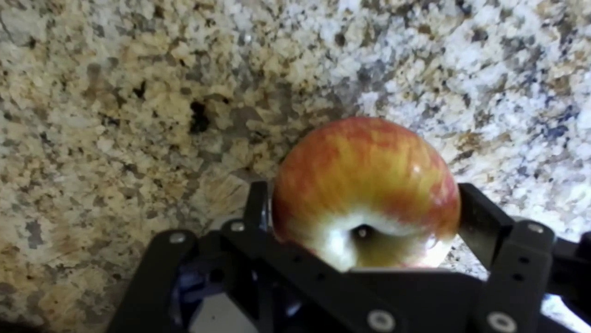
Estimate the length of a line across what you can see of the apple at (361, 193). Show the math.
Actual span ~ 7.4 cm
Opposite edges: (272, 197), (458, 189)
Apparent span = sqrt((458 - 272)**2 + (197 - 189)**2) = 186 px
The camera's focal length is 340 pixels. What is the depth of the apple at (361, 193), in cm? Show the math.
Distance = focal length * actual span / apparent span = 340 * 7.4 / 186 = 13.5 cm
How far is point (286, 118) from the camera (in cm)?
18.6
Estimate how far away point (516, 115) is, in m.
0.179
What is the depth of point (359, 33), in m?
0.167
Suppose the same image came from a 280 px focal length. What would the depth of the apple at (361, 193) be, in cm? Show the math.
Distance = focal length * actual span / apparent span = 280 * 7.4 / 186 = 11.1 cm
